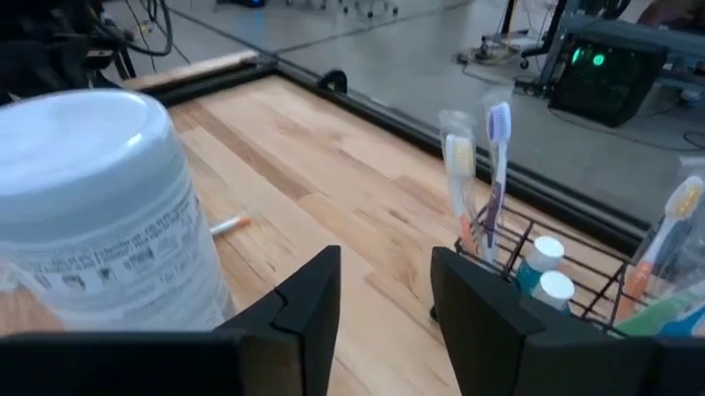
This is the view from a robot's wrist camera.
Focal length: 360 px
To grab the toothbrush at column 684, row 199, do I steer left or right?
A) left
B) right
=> B
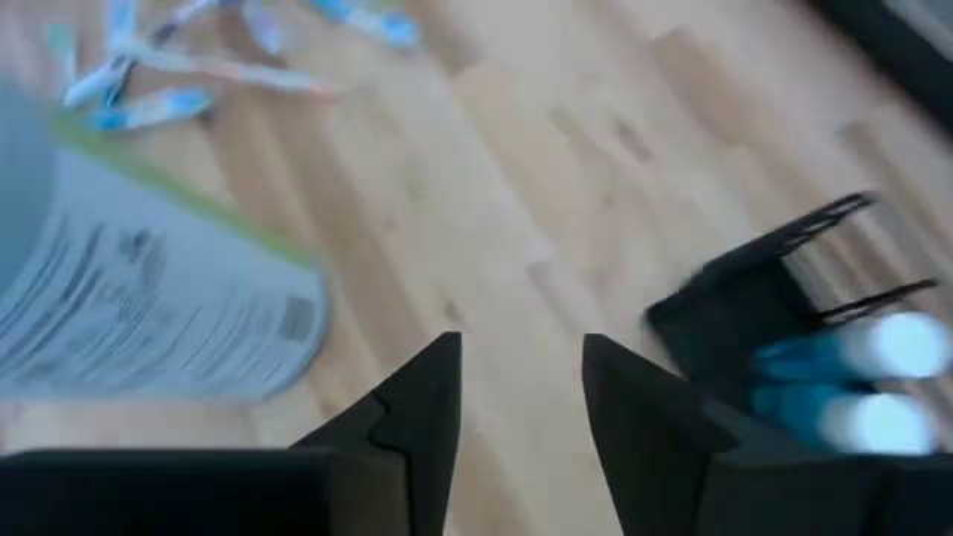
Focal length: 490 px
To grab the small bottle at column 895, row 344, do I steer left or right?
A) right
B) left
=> A
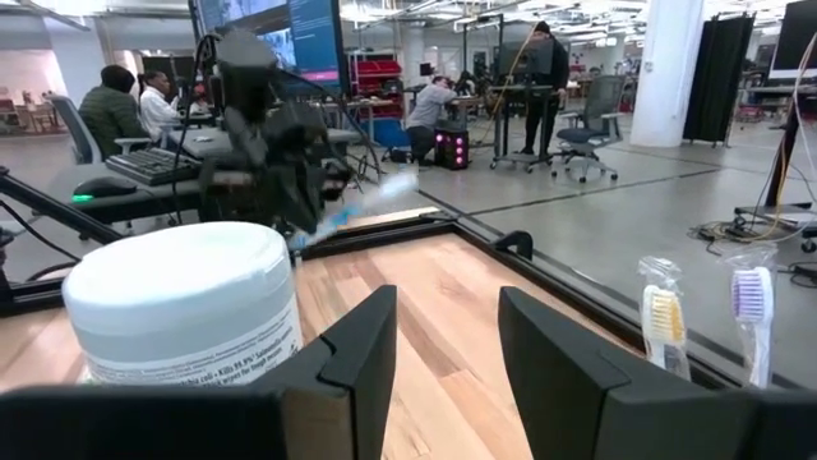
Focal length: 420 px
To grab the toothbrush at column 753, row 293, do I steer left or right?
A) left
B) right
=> B
